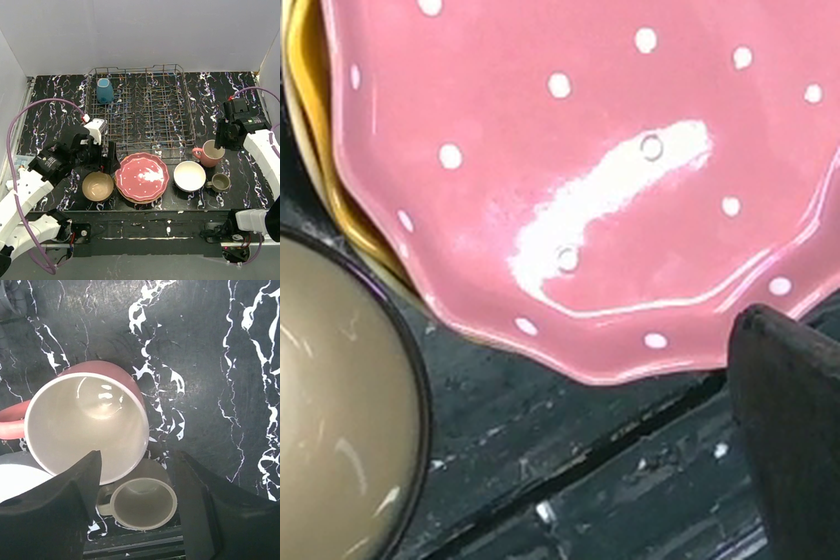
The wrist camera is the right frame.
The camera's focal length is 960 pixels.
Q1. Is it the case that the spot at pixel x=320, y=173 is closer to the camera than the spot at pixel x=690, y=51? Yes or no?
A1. Yes

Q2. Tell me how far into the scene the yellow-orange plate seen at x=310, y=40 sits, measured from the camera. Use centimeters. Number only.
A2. 24.3

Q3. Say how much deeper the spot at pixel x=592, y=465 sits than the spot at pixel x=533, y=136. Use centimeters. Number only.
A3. 9.5

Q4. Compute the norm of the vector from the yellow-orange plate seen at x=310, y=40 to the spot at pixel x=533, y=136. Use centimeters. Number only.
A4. 7.1

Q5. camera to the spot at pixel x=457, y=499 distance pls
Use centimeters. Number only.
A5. 35.0

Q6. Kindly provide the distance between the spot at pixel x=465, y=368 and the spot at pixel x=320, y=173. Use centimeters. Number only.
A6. 10.9

